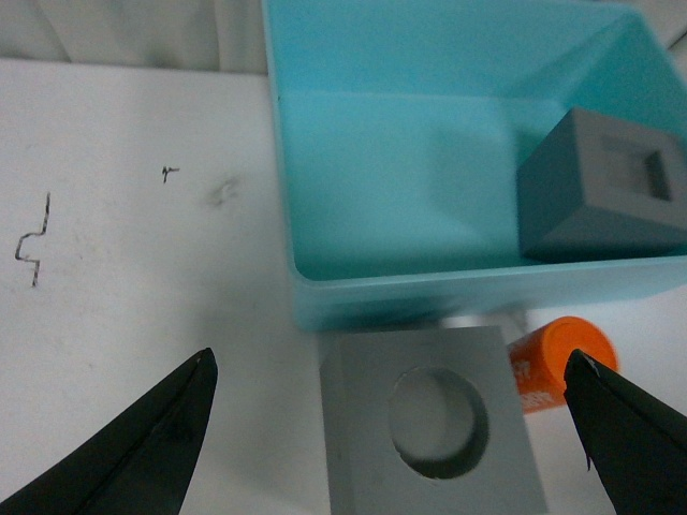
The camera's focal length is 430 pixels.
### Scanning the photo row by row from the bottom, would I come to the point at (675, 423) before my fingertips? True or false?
True

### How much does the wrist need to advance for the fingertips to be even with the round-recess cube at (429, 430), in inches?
Approximately 2.2 inches

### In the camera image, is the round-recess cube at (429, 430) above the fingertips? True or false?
False

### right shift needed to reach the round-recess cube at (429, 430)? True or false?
True

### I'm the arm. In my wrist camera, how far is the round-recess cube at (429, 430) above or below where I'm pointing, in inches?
3.9 inches down

